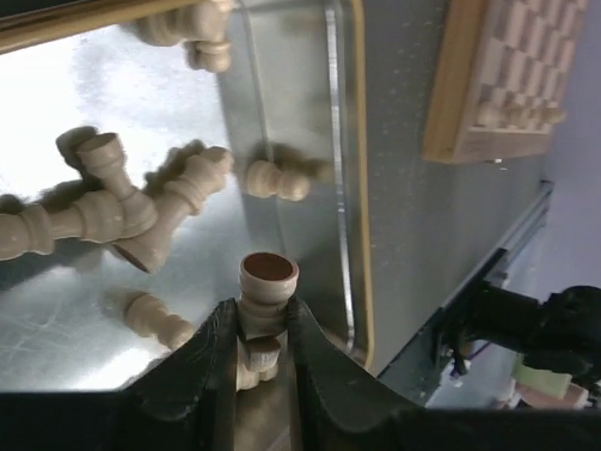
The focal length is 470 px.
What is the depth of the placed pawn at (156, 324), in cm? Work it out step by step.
True span ≈ 1.2 cm
Opposite edges: (148, 336), (168, 310)
Span in the image = √((168 - 148)² + (336 - 310)²) = 33 px
Depth = focal length · true span / span in the image = 470 · 1.2 / 33 = 17.1 cm
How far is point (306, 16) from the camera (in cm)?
16.0
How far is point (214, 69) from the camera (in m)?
0.167
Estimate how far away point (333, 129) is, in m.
0.177
